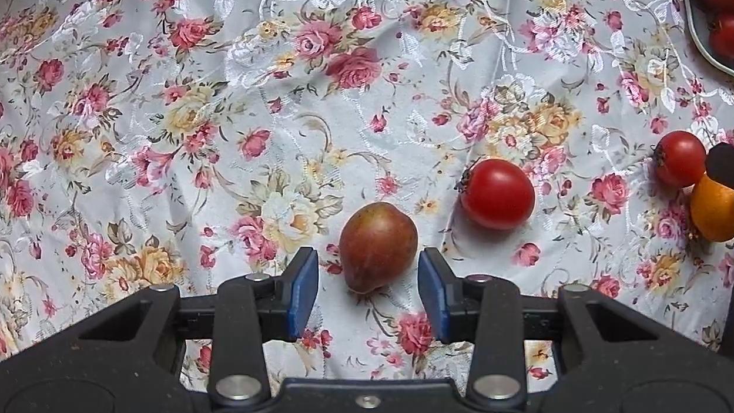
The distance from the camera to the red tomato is 201 mm.
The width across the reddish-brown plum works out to 38 mm.
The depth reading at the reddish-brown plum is 191 mm.
